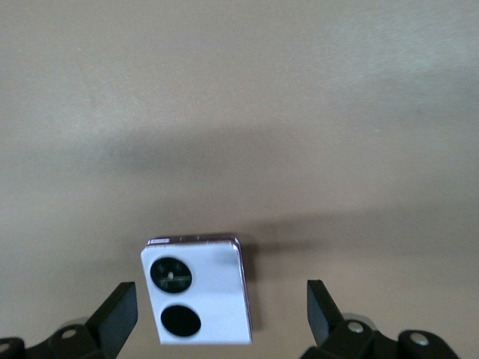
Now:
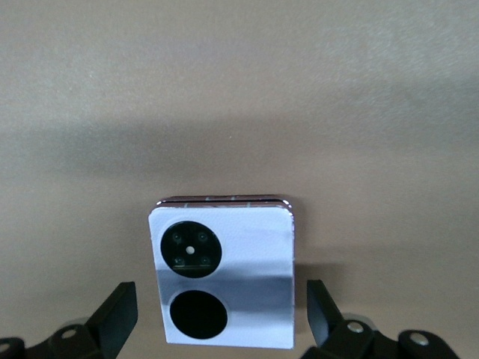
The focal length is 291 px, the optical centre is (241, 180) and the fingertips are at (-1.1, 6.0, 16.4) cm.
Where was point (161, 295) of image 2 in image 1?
[153, 308]
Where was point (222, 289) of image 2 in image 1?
[195, 302]
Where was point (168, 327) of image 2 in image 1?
[160, 331]
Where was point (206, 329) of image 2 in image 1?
[187, 331]
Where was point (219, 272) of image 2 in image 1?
[192, 291]
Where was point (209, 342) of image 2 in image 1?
[191, 341]
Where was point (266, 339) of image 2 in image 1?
[230, 338]
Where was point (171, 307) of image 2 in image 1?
[161, 316]
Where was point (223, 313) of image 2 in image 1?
[197, 319]
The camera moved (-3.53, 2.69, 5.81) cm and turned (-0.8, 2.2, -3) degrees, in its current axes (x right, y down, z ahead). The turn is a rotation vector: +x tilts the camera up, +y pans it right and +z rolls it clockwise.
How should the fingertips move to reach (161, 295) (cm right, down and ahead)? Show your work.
In image 1: (153, 308)
Lens distortion: small
Corrected for the turn = (153, 308) rotated by (0.8, -2.2, 3) degrees = (135, 300)
Disparity in x = 135 − 161 = -26 px
Pixels from centre = 135 − 241 = -106 px
Depth = (focal length × move right − pixels from centre × move ahead) ÷ disparity = (291 × (-3.53) − (-106) × 5.81) ÷ (-26) = (-1027.23 − (-615.86)) ÷ (-26) = -411.37 ÷ (-26) = 15.8 cm
Right of the camera = (x − centre x) × depth ÷ focal length = (161 − 241) × 15.8 ÷ 291 = -4.3 cm
Down from the camera = (y − centre y) × depth ÷ focal length = (295 − 180) × 15.8 ÷ 291 = 6.2 cm
From the fingertips = (right, down, depth) − fingertips = (-4.3, 6.2, 15.8) − (-1.1, 6.0, 16.4) = (-3.2, 0.2, -0.6) cm
Between the fingers? maybe
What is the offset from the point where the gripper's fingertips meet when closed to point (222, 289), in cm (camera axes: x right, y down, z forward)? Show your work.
In image 1: (195, 302)
Lens distortion: small
Corrected for the turn = (195, 302) rotated by (0.8, -2.2, 3) degrees = (178, 295)
Disparity in x = 178 − 222 = -44 px
Pixels from centre = 178 − 241 = -63 px
Depth = (focal length × move right − pixels from centre × move ahead) ÷ disparity = (291 × (-3.53) − (-63) × 5.81) ÷ (-44) = (-1027.23 − (-366.03)) ÷ (-44) = -661.2 ÷ (-44) = 15.0 cm
Right of the camera = (x − centre x) × depth ÷ focal length = (222 − 241) × 15.0 ÷ 291 = -1.0 cm
Down from the camera = (y − centre y) × depth ÷ focal length = (289 − 180) × 15.0 ÷ 291 = 5.6 cm
From the fingertips = (right, down, depth) − fingertips = (-1.0, 5.6, 15.0) − (-1.1, 6.0, 16.4) = (0.1, -0.4, -1.4) cm
Between the fingers? yes
